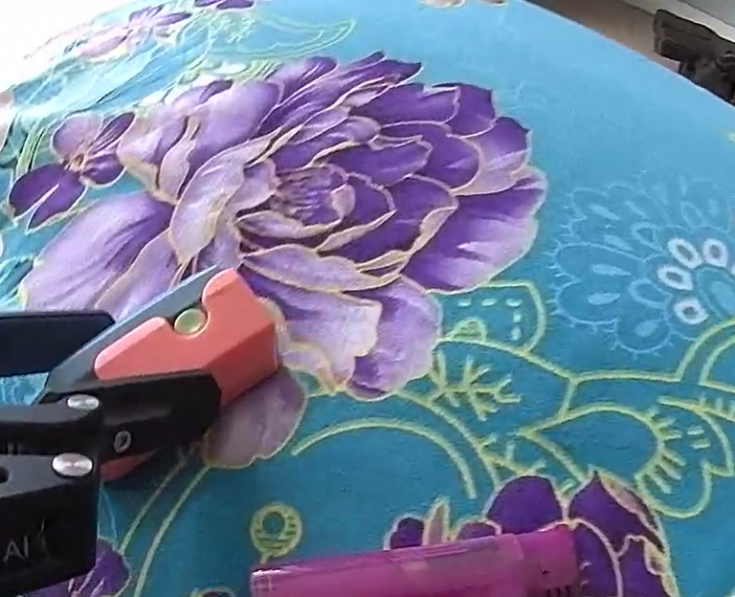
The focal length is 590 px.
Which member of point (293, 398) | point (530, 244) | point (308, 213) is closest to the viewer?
point (293, 398)

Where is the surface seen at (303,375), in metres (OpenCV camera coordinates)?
(-0.019, 0.022, 0.171)

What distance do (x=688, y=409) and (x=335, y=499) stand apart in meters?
0.105

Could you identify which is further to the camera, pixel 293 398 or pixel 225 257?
pixel 225 257

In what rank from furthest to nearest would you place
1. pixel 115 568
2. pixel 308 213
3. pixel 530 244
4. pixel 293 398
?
1. pixel 308 213
2. pixel 530 244
3. pixel 293 398
4. pixel 115 568

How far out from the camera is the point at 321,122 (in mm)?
252

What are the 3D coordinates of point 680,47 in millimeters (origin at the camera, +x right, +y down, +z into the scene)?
(560, -523, 949)

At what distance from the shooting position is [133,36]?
0.345 meters

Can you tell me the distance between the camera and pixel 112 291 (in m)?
0.202

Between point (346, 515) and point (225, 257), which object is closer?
point (346, 515)

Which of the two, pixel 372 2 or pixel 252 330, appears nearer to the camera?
pixel 252 330

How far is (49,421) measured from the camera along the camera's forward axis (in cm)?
9.9

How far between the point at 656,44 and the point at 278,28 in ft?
3.129

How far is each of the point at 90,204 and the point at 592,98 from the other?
8.98 inches

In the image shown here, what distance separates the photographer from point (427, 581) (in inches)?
4.88

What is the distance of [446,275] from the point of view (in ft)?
0.624

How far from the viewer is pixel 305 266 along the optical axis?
19.9cm

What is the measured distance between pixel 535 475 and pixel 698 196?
0.137 m

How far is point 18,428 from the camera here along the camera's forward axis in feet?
0.309

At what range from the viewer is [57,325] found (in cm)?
16.5

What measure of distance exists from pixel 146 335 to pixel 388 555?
9.2 cm

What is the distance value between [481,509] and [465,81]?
20.4 centimetres

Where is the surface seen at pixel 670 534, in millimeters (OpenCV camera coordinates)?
(80, 61, 132)
